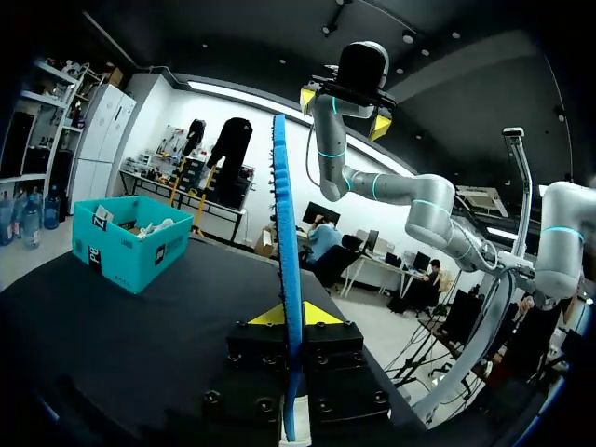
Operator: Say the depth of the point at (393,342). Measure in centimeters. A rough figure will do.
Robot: About 202 cm from the camera.
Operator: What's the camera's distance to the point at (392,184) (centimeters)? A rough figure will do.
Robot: That's 54 cm.
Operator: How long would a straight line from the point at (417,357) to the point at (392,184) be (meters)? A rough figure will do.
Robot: 2.44 m or so.
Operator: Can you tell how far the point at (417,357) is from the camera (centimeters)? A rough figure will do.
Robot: Its depth is about 172 cm.
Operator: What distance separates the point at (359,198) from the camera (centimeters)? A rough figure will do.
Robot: 357 cm, roughly.
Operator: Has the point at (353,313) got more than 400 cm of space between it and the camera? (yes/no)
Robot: No.
